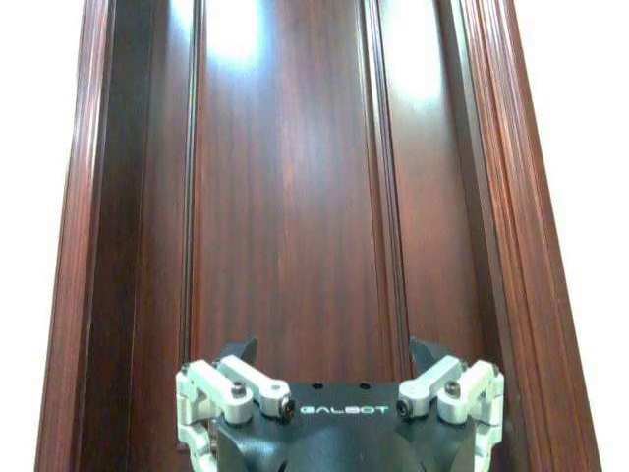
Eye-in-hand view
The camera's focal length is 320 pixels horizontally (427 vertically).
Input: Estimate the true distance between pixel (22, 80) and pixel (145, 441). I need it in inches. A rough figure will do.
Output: Approximately 19 in.
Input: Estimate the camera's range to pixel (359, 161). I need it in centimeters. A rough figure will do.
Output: Approximately 46 cm.
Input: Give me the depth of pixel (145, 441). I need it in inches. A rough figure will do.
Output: Approximately 18 in.
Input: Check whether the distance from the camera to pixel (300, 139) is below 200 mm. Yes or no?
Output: No.
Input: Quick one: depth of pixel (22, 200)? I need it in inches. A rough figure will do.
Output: Approximately 19 in.
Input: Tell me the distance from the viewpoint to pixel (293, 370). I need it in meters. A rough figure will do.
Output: Approximately 0.44 m.
